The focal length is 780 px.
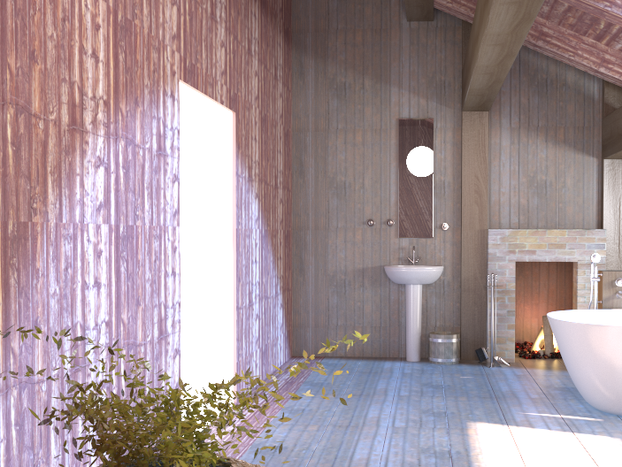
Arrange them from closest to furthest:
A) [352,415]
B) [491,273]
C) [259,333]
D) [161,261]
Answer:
[161,261] < [352,415] < [259,333] < [491,273]

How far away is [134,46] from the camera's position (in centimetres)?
395

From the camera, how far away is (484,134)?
7.68 metres

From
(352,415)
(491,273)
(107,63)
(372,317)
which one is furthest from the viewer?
(372,317)

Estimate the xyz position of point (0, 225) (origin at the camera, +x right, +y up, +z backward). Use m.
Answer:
(-1.07, 0.03, -2.76)

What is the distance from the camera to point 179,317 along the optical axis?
4.59m

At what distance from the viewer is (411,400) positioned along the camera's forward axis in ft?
19.1

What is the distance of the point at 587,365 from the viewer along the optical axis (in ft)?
17.1

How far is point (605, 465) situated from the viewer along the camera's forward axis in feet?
13.5

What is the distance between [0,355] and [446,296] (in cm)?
562

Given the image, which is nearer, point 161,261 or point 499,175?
point 161,261

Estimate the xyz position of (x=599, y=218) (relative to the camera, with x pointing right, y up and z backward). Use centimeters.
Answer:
(284, 15, -760)

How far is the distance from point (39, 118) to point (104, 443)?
6.19 feet

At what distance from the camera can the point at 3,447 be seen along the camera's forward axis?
2765 millimetres

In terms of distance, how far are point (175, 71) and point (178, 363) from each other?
1.68m

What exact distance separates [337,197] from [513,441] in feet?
12.6

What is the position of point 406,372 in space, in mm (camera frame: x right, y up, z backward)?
(861, -1257, -7000)

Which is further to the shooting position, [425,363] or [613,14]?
[425,363]

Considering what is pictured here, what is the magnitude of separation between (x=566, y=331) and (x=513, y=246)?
2314 millimetres

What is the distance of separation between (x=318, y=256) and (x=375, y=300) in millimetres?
732

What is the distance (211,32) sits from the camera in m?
5.25

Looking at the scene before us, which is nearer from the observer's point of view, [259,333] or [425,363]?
[259,333]

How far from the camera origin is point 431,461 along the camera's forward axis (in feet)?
13.9
